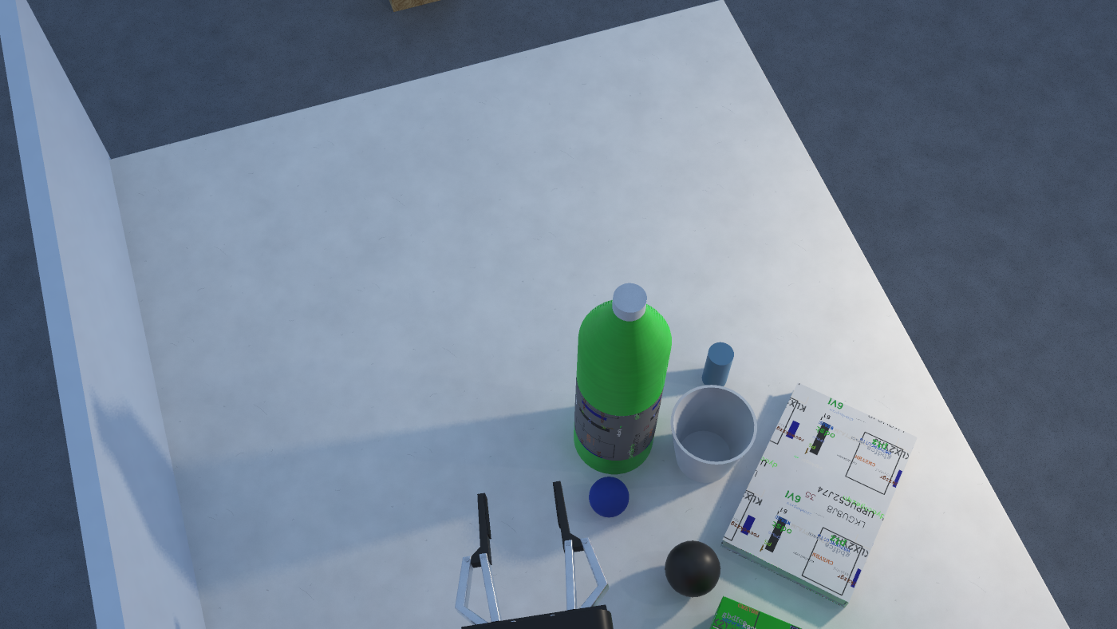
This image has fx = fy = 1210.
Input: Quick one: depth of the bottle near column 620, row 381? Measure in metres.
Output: 1.11
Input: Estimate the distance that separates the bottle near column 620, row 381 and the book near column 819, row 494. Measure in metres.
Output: 0.31
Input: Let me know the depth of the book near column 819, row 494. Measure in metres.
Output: 1.28
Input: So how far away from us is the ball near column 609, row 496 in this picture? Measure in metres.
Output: 1.26
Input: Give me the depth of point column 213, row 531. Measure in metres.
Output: 1.28
